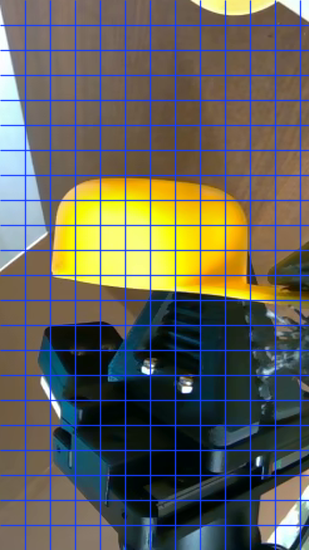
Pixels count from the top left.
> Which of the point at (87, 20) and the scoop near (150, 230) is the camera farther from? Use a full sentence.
Of the point at (87, 20) and the scoop near (150, 230), the one with the larger depth is the point at (87, 20).
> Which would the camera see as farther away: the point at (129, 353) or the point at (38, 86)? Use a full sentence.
Given the point at (129, 353) and the point at (38, 86), the farther one from the lens is the point at (38, 86).
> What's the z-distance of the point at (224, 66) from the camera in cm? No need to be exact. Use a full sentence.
Looking through the camera, the point at (224, 66) is about 36 cm away.
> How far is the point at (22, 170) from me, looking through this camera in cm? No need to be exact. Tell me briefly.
The point at (22, 170) sits 77 cm from the camera.
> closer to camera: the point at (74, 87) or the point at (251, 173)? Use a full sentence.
Of the two, the point at (74, 87) and the point at (251, 173), the one nearest the camera is the point at (251, 173).
